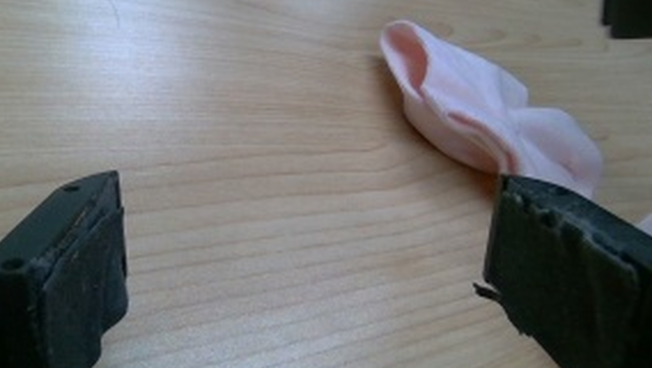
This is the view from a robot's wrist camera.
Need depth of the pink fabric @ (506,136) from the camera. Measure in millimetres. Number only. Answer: 189
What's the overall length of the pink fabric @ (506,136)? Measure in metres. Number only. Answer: 0.096
